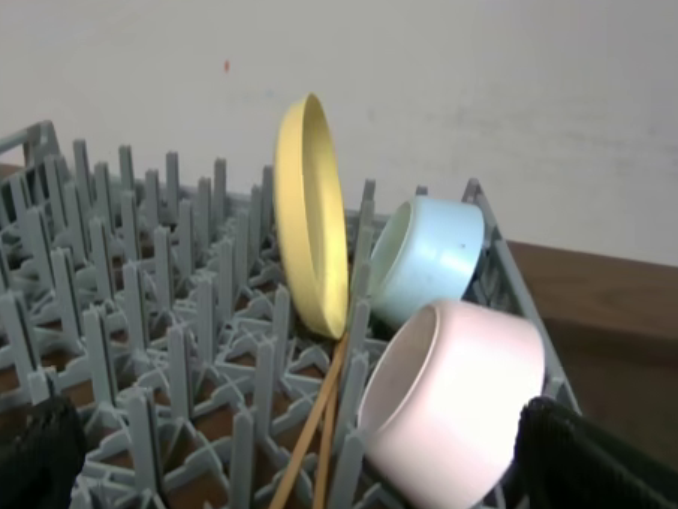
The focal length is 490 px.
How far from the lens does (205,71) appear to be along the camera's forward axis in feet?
1.88

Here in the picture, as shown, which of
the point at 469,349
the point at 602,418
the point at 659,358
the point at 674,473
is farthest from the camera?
the point at 659,358

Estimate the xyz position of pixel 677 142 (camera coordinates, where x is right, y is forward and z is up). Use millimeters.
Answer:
(372, 570, 124)

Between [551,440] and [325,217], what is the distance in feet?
1.23

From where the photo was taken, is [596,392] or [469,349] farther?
[596,392]

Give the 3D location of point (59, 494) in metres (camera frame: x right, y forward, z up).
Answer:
(-0.050, 0.082, -0.043)

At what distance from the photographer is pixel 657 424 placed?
1.292ft

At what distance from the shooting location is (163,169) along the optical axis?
63.4 centimetres

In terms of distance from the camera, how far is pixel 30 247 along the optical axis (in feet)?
1.49

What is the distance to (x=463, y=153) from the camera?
0.59 metres

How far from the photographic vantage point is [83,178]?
1.737ft

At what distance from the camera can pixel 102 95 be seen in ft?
1.95

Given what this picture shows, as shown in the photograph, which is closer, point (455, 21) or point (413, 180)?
point (455, 21)

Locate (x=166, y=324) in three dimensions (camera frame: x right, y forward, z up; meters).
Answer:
(-0.148, 0.404, -0.060)

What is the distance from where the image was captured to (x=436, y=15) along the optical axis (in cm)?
52.7

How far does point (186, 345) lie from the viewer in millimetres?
286

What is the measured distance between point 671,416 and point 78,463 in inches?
17.75

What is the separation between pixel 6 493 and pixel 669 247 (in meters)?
0.72

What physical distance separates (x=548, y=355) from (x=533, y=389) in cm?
6.5

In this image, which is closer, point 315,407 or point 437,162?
point 315,407

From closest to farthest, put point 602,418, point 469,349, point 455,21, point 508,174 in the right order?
point 469,349 → point 602,418 → point 455,21 → point 508,174

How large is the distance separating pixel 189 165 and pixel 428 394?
0.50m

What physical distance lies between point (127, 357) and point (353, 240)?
0.27 meters
